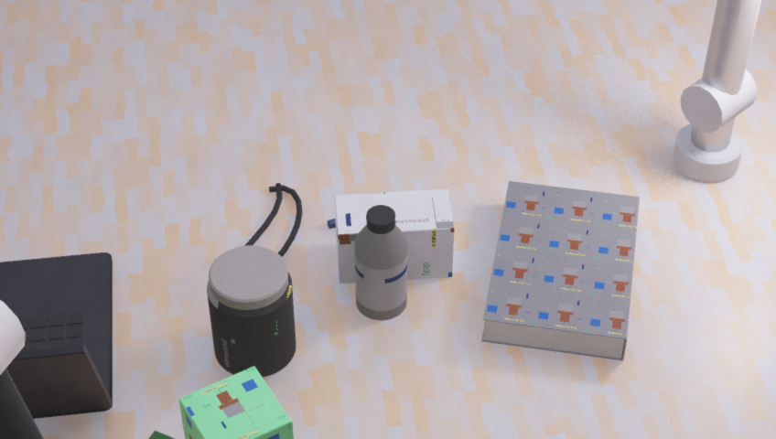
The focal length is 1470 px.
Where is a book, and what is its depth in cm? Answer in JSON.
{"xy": [563, 271], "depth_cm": 157.7}
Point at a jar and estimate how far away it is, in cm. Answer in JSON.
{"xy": [252, 310], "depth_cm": 144.3}
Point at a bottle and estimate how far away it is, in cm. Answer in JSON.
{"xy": [381, 265], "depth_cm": 151.4}
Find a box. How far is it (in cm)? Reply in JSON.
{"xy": [412, 219], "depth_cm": 157.6}
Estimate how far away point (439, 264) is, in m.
1.60
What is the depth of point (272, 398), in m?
1.23
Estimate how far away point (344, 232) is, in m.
1.56
